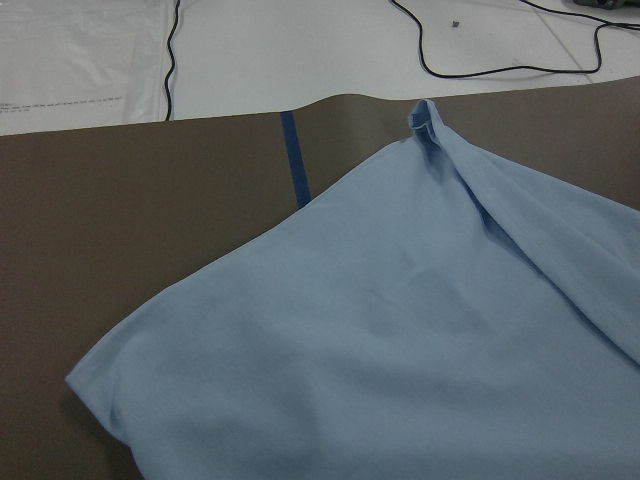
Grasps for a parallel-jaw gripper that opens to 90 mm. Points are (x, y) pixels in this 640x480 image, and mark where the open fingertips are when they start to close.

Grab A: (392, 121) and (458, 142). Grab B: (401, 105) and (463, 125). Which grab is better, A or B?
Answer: A

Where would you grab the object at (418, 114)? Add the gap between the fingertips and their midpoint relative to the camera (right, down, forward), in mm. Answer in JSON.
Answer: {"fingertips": [[393, 121], [458, 141]], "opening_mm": 52, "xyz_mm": [82, -88, 364]}

